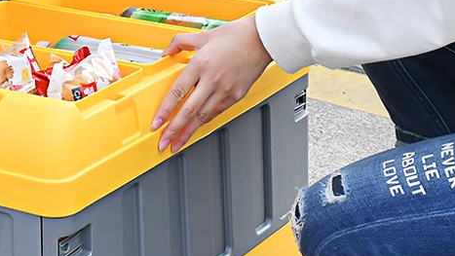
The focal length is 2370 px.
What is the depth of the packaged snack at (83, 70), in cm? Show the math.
Edge pixels: (46, 93), (116, 58)
Physical size ≈ 8.2 cm
Size in the image = √((116 - 46)² + (93 - 58)²) = 78 px
Distance = focal length × physical size / size in the image = 2370 × 8.2 / 78 = 249.2 cm
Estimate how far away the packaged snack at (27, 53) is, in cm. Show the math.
Edge pixels: (23, 33), (37, 71)
Physical size ≈ 4.4 cm
Size in the image = √((37 - 23)² + (71 - 33)²) = 40 px
Distance = focal length × physical size / size in the image = 2370 × 4.4 / 40 = 260.7 cm
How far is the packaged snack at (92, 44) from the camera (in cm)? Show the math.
Edge pixels: (57, 41), (160, 58)
Physical size ≈ 11.6 cm
Size in the image = √((160 - 57)² + (58 - 41)²) = 104 px
Distance = focal length × physical size / size in the image = 2370 × 11.6 / 104 = 264.3 cm
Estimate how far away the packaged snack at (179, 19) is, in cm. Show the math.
Edge pixels: (123, 10), (219, 26)
Physical size ≈ 11.2 cm
Size in the image = √((219 - 123)² + (26 - 10)²) = 97 px
Distance = focal length × physical size / size in the image = 2370 × 11.2 / 97 = 273.6 cm
